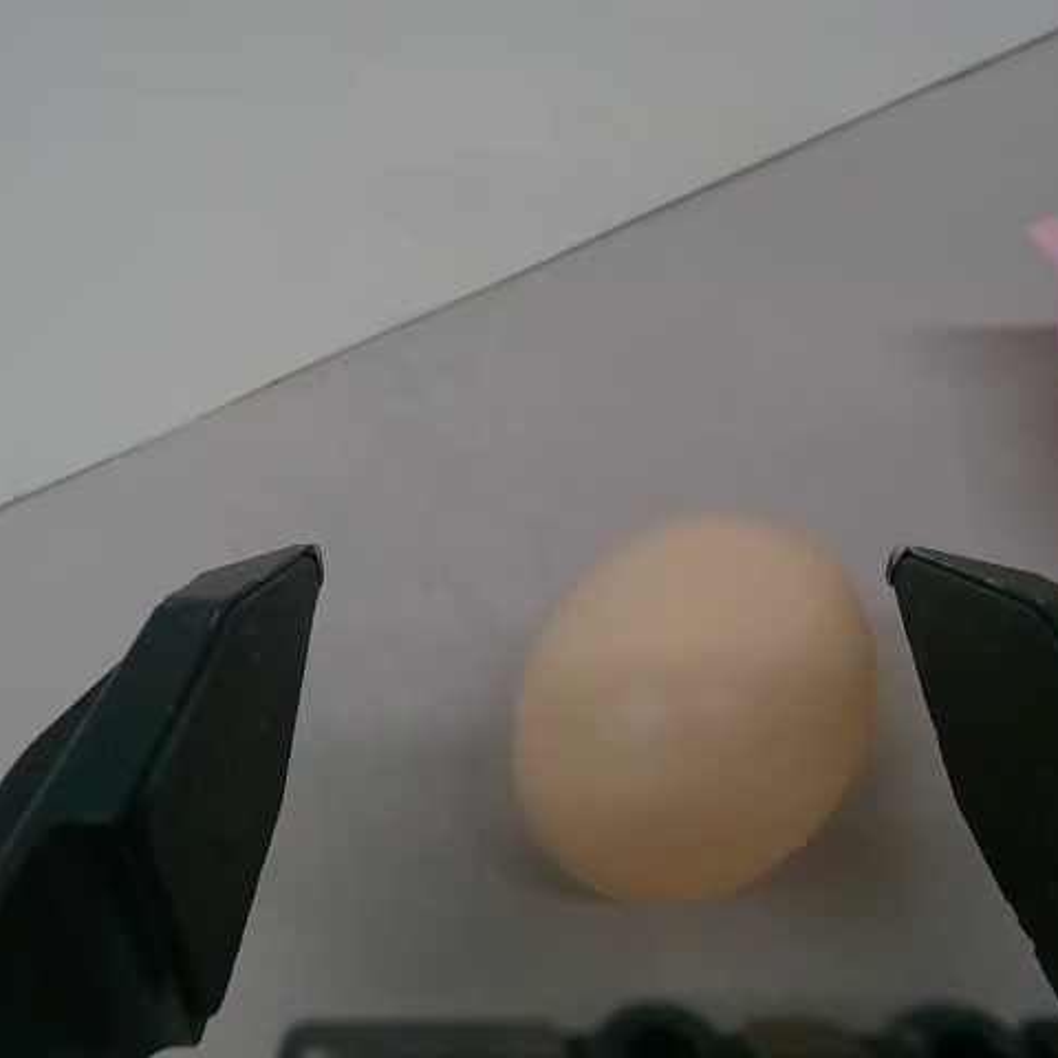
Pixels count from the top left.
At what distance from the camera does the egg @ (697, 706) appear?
9.2 centimeters.
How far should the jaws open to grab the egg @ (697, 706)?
3.8 centimeters.
